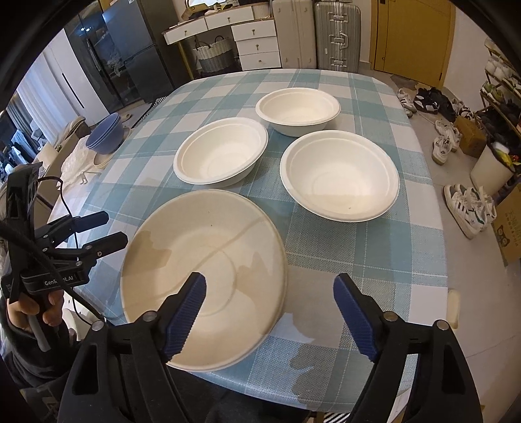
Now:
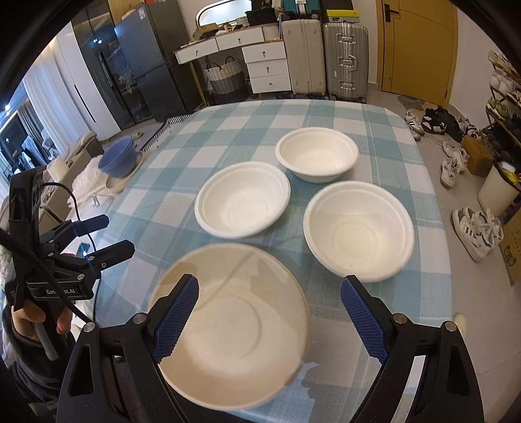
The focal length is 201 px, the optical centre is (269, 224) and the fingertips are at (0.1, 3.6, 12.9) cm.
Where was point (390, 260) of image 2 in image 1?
[374, 203]
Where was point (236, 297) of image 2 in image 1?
[209, 247]
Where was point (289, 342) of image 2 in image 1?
[265, 292]
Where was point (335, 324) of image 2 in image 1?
[316, 275]
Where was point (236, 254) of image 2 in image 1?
[210, 201]
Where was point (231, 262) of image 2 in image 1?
[205, 210]
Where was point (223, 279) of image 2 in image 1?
[197, 228]
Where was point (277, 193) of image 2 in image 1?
[255, 143]
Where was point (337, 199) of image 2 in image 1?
[317, 146]
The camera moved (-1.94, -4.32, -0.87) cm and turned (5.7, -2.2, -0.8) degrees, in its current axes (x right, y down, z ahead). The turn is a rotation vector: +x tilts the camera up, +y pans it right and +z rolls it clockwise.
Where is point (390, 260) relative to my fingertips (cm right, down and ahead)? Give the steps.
In image 1: (374, 203)
Lens distortion: too large to triangulate
Depth ≈ 20.9 cm
Right of the camera ≈ 14.7 cm
Down from the camera ≈ 4.3 cm
Offset = (right, down, depth) - fingertips = (14.7, 4.3, 20.9) - (0.1, 3.6, 12.9) = (14.6, 0.7, 8.0) cm
Between the fingers? no
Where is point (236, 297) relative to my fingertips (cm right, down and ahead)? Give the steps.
In image 1: (209, 247)
Lens distortion: too large to triangulate
Depth ≈ 24.1 cm
Right of the camera ≈ -4.2 cm
Down from the camera ≈ 9.3 cm
Offset = (right, down, depth) - fingertips = (-4.2, 9.3, 24.1) - (0.1, 3.6, 12.9) = (-4.3, 5.7, 11.2) cm
Between the fingers? no
